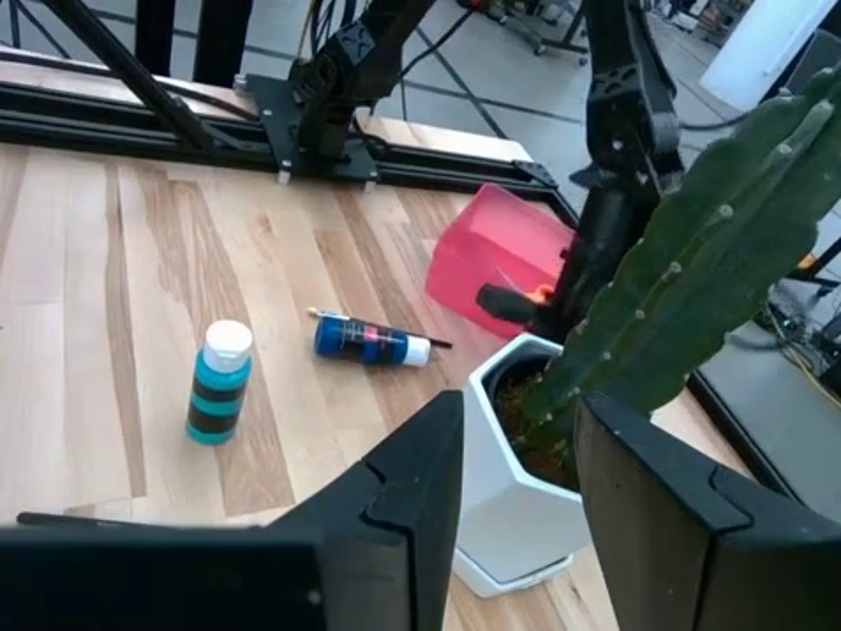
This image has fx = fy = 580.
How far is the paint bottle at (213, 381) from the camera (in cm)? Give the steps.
Actual size ~ 3.1 cm
Edge pixels: (195, 379), (245, 386)
Apparent size = sqrt((245 - 195)**2 + (386 - 379)**2) = 50 px
Depth = focal length * actual size / apparent size = 580 * 3.1 / 50 = 36.0 cm
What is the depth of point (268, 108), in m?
0.704
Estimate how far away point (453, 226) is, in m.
0.620
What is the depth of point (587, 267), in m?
0.482
